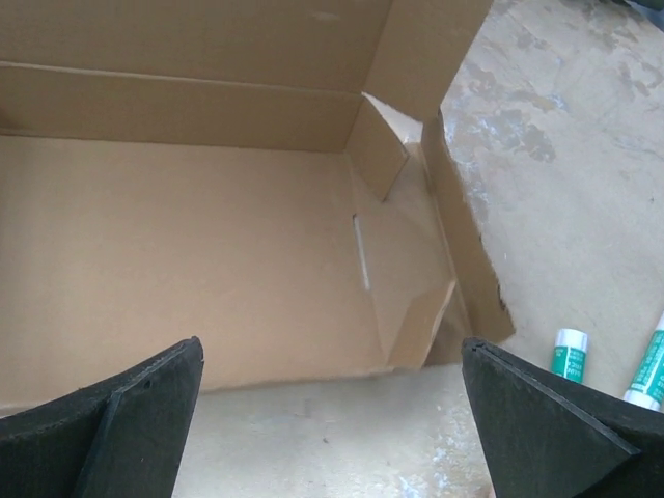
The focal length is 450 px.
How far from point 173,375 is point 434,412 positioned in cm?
21.4

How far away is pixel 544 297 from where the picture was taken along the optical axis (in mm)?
316

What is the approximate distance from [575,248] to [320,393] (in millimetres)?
214

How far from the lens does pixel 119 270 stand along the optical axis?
0.951ft

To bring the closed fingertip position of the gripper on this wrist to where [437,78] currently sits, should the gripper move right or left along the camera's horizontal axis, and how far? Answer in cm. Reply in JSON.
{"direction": "right", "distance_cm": 5.9}

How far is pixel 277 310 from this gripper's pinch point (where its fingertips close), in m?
0.16

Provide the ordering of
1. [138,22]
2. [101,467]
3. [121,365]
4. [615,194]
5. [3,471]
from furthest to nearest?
[615,194]
[121,365]
[138,22]
[101,467]
[3,471]

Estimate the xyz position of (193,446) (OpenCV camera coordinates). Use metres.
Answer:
(-0.088, 0.126, 0.285)

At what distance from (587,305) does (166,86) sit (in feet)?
1.05

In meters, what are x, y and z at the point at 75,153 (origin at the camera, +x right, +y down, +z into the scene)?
(-0.178, -0.067, 0.314)

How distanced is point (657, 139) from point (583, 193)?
8.9cm

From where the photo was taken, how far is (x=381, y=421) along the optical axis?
28.7 cm

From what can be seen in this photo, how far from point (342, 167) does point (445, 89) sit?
120 mm

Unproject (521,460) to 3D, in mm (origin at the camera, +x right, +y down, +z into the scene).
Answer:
(43, 48, 100)

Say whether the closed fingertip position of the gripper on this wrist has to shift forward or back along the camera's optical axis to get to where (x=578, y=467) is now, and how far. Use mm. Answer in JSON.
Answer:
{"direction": "back", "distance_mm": 71}

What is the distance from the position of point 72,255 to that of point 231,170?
12.1 cm

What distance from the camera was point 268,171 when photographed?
13.45 inches

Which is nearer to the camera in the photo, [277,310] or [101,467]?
[101,467]

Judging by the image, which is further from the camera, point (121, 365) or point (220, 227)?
point (220, 227)

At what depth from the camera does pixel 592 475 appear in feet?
0.23

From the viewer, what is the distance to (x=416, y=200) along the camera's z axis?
349 millimetres

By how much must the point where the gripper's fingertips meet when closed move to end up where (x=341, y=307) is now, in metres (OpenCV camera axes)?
(0.007, 0.012, 0.164)

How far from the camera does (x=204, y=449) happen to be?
0.933ft

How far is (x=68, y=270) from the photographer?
28.3 cm

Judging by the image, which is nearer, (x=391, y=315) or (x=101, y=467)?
(x=101, y=467)

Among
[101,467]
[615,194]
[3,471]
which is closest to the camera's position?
[3,471]

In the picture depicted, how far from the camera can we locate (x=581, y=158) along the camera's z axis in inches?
14.26
